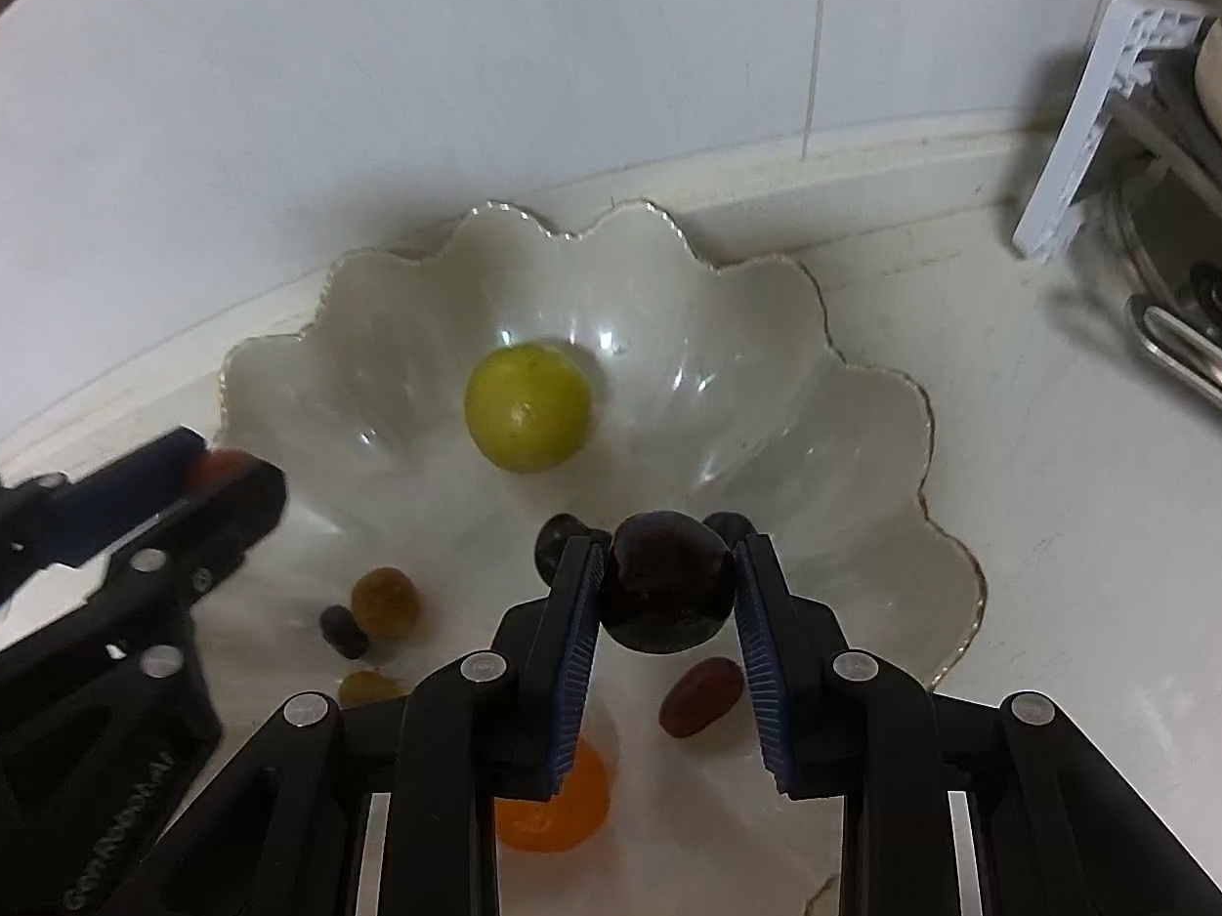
In reality, the yellow-green fruit at [525, 400] is 4.7 centimetres wide.
Going straight from the yellow-green fruit at [525, 400] to the white scalloped bowl at [726, 400] covers 7.4 centimetres.
The dark round plum at [666, 595] sits 10.7 centimetres from the camera.
